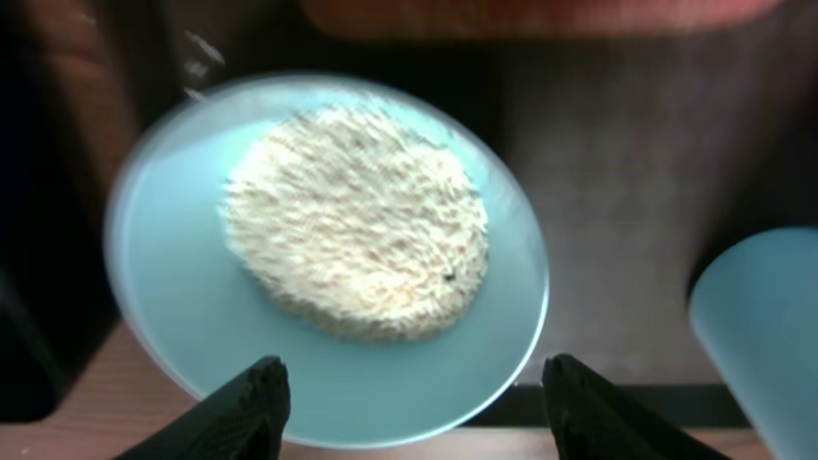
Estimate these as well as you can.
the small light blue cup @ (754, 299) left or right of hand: Right
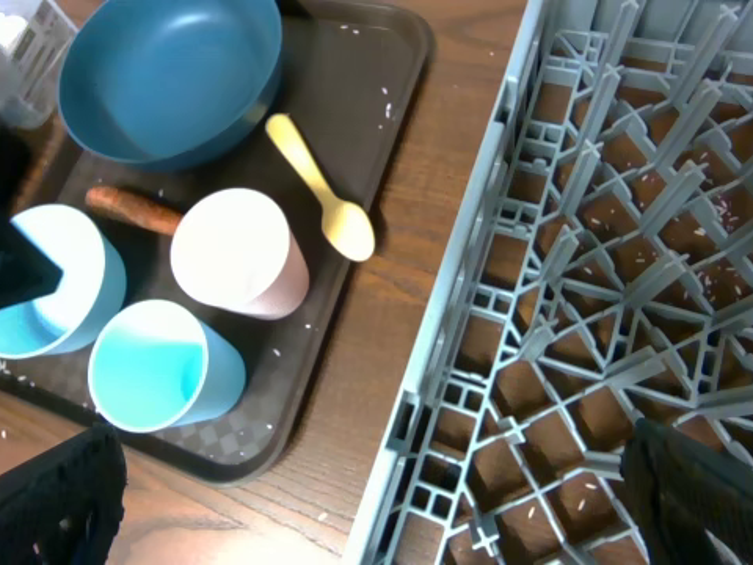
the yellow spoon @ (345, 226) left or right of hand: Left
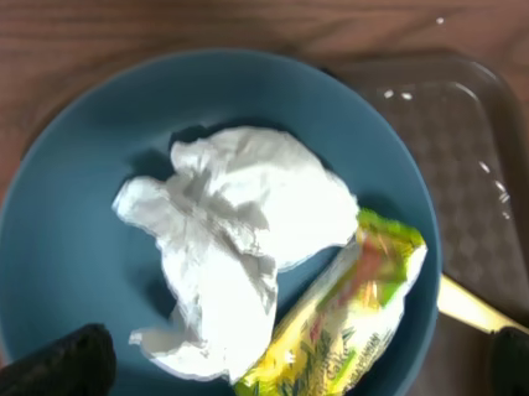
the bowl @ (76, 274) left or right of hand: Left
